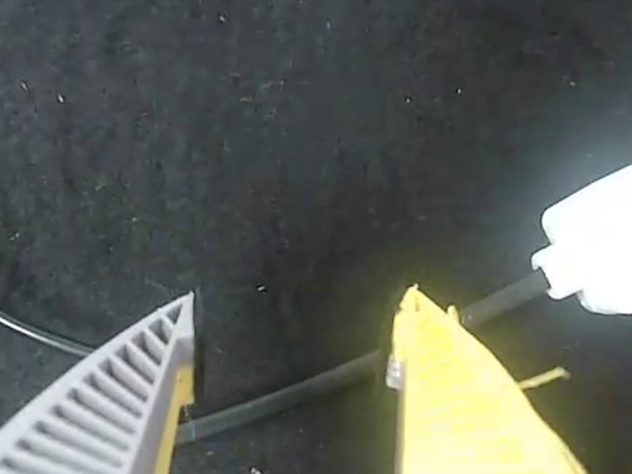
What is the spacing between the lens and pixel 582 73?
0.564ft

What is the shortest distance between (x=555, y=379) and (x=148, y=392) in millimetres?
102

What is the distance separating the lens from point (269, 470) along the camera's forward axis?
0.498 ft

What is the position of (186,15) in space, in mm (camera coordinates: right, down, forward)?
(-33, -56, 166)

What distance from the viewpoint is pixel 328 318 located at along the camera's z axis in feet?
0.518

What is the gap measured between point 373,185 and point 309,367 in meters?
0.047

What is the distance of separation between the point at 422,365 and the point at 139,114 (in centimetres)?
9.7

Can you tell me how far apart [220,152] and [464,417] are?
9.3 centimetres

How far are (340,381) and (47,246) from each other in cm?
7.6

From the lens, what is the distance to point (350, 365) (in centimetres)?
15.6

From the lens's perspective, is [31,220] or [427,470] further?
[31,220]

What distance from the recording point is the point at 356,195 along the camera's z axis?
0.534 ft

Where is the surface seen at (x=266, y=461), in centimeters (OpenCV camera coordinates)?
(-1.1, 5.1, 15.2)

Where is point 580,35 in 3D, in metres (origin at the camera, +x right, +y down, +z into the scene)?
(0.067, -0.051, 0.173)

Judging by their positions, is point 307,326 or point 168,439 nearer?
point 168,439

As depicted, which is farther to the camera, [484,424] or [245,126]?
[245,126]

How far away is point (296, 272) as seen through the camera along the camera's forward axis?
6.25 inches

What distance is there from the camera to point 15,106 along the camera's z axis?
15.9 centimetres

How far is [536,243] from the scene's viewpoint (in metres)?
0.164

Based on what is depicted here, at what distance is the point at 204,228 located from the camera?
15.9cm

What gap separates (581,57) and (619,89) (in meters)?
0.012
